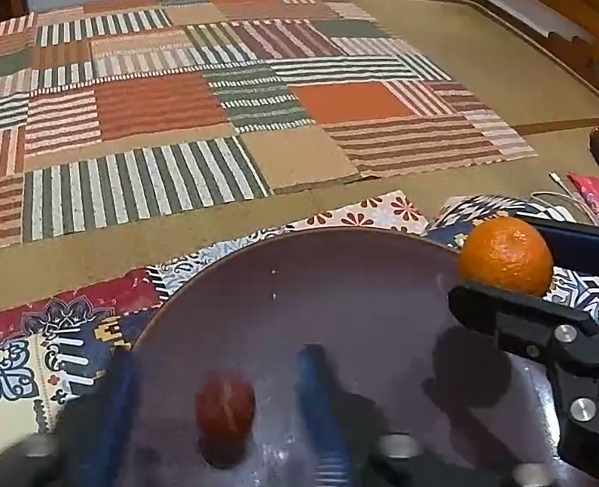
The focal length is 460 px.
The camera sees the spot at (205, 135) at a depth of 61 cm.
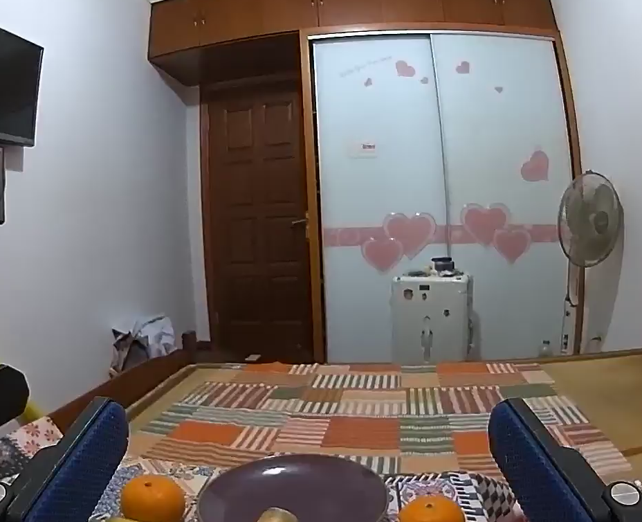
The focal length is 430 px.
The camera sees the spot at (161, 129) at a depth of 265 cm.
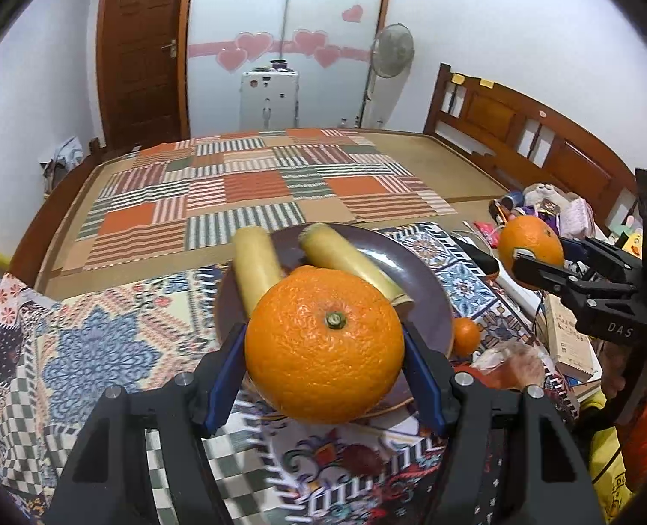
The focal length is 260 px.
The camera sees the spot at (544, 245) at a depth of 14 cm.
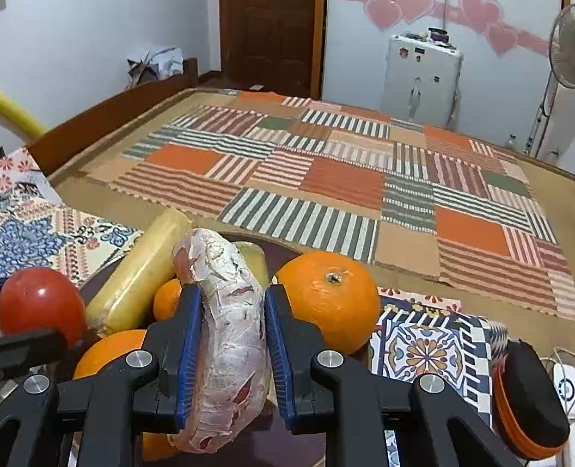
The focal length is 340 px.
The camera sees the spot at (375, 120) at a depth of 110 cm.
